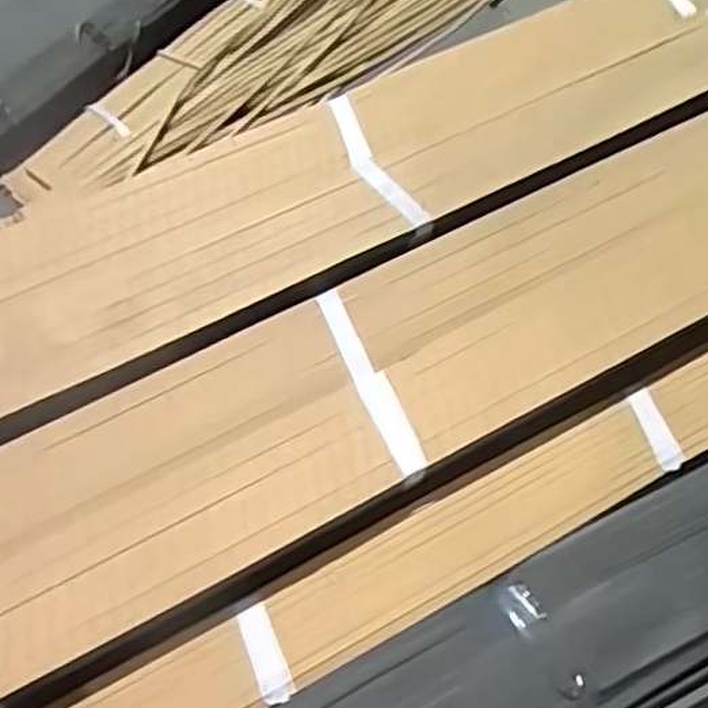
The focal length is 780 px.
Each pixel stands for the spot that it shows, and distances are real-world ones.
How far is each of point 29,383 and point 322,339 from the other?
231 millimetres

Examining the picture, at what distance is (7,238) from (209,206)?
177 mm

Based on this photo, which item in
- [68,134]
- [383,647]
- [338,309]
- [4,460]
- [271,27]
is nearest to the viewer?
[383,647]

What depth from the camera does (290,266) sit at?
0.683 m

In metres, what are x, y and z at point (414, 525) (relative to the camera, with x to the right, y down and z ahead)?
(0.048, 0.136, 0.606)

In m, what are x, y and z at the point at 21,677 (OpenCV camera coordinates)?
(-0.221, 0.216, 0.513)

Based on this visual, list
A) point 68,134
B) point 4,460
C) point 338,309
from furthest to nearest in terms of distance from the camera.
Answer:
point 68,134, point 338,309, point 4,460

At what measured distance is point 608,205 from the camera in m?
0.729

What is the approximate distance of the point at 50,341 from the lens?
63.7 centimetres

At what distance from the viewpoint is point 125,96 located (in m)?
1.312

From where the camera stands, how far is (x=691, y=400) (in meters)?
0.662

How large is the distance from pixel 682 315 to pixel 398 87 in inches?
13.72

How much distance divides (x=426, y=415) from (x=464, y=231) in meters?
0.187

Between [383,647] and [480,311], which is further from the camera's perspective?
[480,311]

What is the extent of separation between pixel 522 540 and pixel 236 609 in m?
0.229

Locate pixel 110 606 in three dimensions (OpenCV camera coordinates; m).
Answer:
(-0.170, 0.178, 0.542)

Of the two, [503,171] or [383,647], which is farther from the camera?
[503,171]

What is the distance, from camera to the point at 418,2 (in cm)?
148.5

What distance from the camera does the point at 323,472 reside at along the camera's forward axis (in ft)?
1.931

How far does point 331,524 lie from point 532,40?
54.2 cm

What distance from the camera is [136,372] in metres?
0.632

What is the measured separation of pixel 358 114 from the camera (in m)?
0.762

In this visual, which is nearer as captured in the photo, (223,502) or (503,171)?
(223,502)
